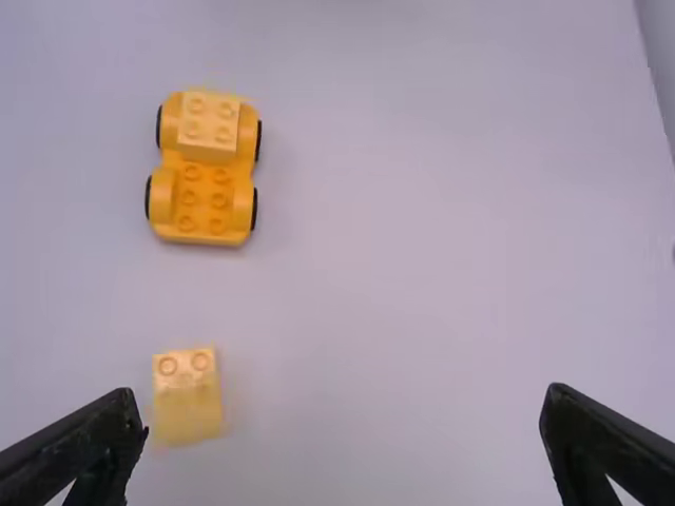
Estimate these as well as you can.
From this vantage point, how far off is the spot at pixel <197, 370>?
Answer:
Its depth is about 21cm.
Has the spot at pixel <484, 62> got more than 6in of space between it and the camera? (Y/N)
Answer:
Y
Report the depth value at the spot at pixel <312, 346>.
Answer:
The spot at pixel <312, 346> sits about 25cm away.
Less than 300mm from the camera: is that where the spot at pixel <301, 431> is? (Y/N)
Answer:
Y
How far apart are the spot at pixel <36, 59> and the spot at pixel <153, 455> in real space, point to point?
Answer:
It's about 25cm.
